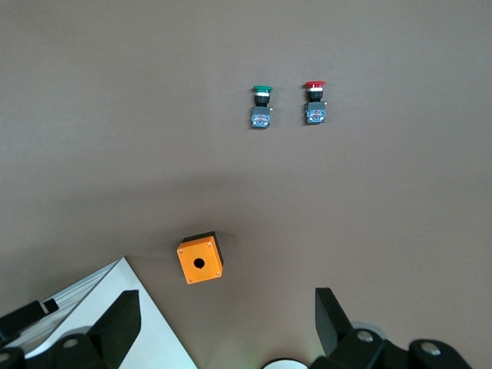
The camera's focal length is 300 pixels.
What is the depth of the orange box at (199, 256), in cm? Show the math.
Real size ≈ 9.3 cm
Endpoints: (194, 236), (205, 280)
Apparent size = √((205 − 194)² + (280 − 236)²) = 45 px
Depth = focal length × real size / apparent size = 300 × 9.3 / 45 = 62.0 cm
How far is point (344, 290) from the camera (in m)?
0.67
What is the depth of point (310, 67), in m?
0.58
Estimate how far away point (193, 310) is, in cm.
68.7
